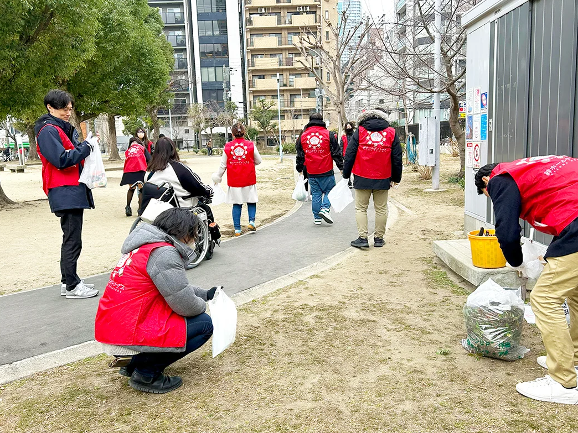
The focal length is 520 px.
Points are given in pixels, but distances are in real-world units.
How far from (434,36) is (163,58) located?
14185 millimetres

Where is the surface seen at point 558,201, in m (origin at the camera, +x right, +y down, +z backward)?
(1.46, -0.08, -2.78)

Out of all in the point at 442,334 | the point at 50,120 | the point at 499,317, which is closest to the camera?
the point at 499,317

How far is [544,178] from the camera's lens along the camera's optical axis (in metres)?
2.82

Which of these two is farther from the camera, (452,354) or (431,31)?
(431,31)

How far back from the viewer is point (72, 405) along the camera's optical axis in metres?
3.15

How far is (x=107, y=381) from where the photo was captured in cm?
344

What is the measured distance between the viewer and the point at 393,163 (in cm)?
664

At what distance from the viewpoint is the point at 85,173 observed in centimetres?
499

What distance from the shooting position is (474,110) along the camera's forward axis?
255 inches

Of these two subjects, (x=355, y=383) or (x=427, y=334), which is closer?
(x=355, y=383)

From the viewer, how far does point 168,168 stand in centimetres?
596

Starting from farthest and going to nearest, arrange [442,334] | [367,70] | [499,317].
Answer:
[367,70] → [442,334] → [499,317]

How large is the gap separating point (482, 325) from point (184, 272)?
6.44 ft

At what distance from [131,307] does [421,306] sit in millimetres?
2615

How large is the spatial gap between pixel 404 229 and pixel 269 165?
2169 cm

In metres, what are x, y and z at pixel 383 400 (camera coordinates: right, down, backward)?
(0.55, 1.07, -3.01)

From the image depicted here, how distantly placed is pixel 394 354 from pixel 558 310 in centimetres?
119

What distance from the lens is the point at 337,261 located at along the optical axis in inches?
246

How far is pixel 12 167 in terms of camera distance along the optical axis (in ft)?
93.8

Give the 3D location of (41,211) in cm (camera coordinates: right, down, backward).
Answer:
(-582, -12, -1241)

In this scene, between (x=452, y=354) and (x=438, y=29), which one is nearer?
(x=452, y=354)

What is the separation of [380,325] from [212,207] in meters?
8.80
